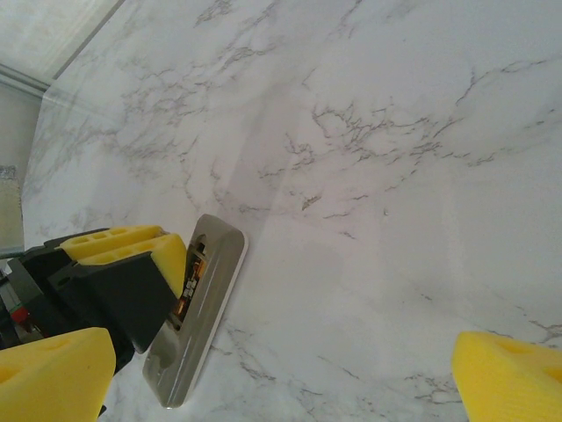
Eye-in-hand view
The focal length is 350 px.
How far should the hand move laterally to line up with the batteries at (188, 286)?
Answer:
Roughly 63 millimetres to the left for the batteries at (188, 286).
i need the depth for the batteries at (188, 286)
Answer:
230 millimetres.
